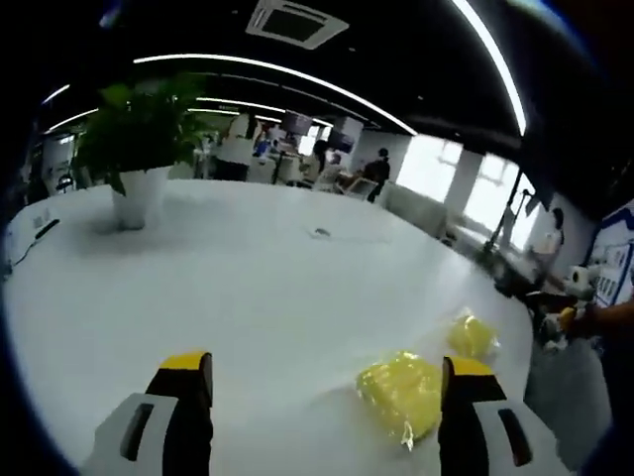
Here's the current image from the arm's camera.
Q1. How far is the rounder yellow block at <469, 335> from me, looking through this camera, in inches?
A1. 10.1 inches

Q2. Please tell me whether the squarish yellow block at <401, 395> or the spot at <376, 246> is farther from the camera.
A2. the spot at <376, 246>

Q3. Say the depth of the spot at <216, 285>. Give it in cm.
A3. 25.6 centimeters

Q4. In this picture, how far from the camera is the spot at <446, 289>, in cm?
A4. 46.2 centimeters

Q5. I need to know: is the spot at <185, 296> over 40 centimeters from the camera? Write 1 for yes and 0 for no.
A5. 0

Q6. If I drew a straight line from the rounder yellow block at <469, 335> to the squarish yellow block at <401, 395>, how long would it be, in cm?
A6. 18.9 centimeters

